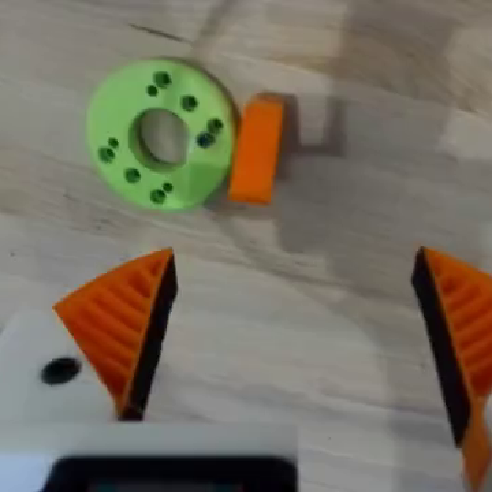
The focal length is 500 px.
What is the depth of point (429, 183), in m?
0.320
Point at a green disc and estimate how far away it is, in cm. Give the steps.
Location: (155, 84)
Endpoints: (161, 60), (161, 209)
Size in pixels = 209 - 60 = 149 px
Physical size: about 8.7 cm
Depth = focal length * physical size / size in pixels = 500 * 8.7 / 149 = 29.2 cm
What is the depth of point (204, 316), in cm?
36.2
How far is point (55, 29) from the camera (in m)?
0.292
